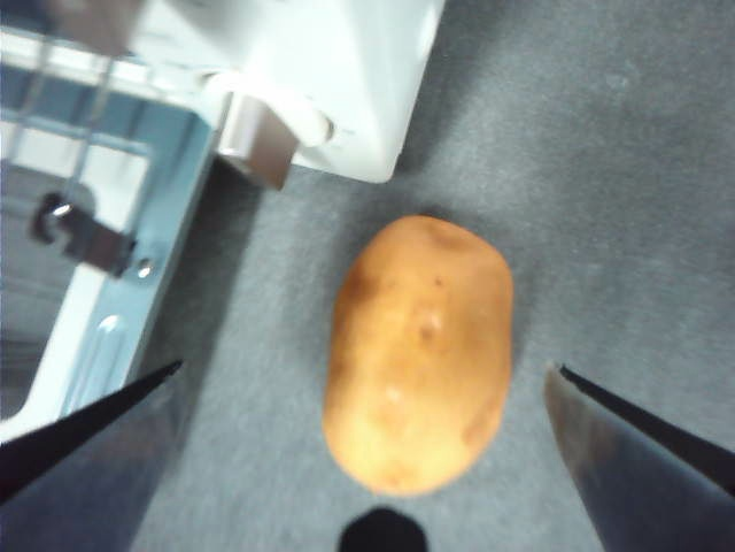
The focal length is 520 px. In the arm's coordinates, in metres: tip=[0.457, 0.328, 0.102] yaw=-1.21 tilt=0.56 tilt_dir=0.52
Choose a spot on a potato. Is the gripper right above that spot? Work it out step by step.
Potato: at (420, 349)
Where the gripper would land: (384, 373)
Error right in the picture ≈ 0.011 m
Error up in the picture ≈ 0.007 m
Picture right, in the arm's axes = (cos(yaw), sin(yaw)) = (cos(-1.21), sin(-1.21)) = (0.353, -0.936)
Picture up, in the arm's axes = (-sin(yaw), cos(yaw)) = (0.936, 0.353)
Move = error right * picture right + error up * picture up = 0.011 * (0.353, -0.936) + 0.007 * (0.936, 0.353) = (0.010, -0.008) m
Target = tip + move = (0.457, 0.328) + (0.010, -0.008) = (0.467, 0.320) m
Length of the move = sqrt(0.010^2 + (-0.008)^2) = 0.013 m
Lined up (within 0.02 m)? 0.013 < 0.02, so yes
